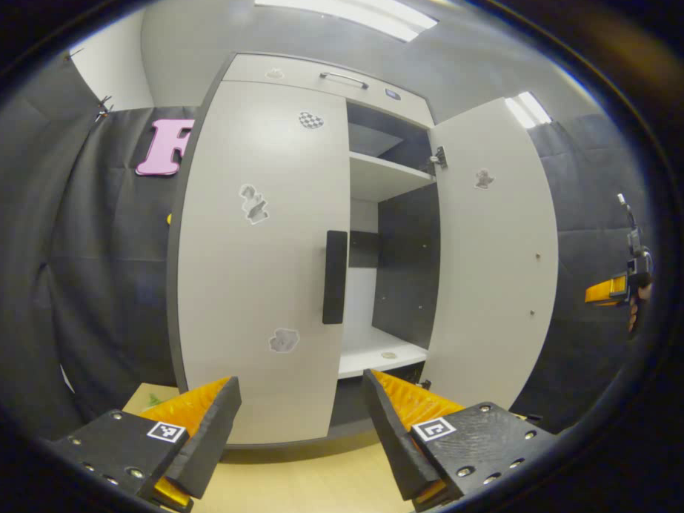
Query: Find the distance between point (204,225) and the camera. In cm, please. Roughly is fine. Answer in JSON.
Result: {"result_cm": 28}
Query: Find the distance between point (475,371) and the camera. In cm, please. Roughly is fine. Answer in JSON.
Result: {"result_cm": 36}
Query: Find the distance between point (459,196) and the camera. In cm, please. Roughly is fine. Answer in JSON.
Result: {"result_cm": 44}
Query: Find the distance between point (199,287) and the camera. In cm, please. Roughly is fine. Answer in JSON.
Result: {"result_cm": 27}
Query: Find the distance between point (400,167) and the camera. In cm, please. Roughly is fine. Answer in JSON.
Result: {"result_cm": 45}
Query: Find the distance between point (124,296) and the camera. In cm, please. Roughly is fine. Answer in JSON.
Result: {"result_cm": 54}
